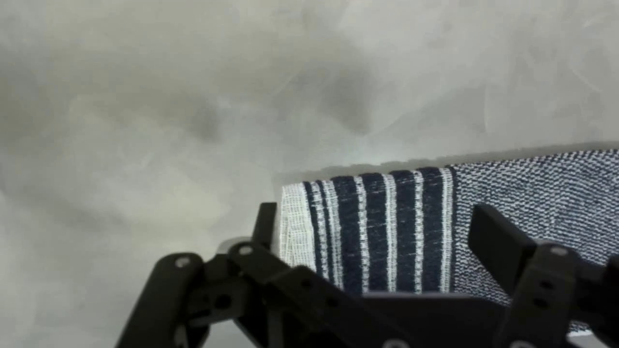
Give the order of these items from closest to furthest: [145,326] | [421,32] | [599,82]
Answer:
[145,326]
[421,32]
[599,82]

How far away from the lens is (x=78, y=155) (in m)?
0.21

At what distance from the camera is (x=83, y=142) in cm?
21.3

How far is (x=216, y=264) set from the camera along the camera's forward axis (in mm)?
115

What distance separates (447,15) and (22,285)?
1.053ft

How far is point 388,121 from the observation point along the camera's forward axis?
0.753ft

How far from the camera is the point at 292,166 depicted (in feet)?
0.76

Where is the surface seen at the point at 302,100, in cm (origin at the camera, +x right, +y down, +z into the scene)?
(-0.5, -4.7, 22.0)

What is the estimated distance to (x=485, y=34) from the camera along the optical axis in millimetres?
221

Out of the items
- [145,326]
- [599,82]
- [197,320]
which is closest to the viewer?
[145,326]

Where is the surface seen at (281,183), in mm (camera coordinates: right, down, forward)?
(-20, 5, 233)

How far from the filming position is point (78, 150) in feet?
0.70

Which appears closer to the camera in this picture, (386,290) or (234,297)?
(234,297)

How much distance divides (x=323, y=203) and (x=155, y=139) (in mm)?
110

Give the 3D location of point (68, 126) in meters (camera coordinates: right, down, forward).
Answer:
(-0.143, -0.029, 0.209)

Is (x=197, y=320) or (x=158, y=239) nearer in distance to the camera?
(x=197, y=320)

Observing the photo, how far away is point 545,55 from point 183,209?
25.5 centimetres

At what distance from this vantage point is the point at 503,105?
0.771 ft

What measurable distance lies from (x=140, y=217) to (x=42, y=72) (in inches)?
3.89

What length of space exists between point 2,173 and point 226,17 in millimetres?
163

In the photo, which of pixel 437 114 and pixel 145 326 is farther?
pixel 437 114

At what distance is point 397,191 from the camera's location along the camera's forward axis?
0.748 feet

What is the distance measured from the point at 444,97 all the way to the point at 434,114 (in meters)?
0.01
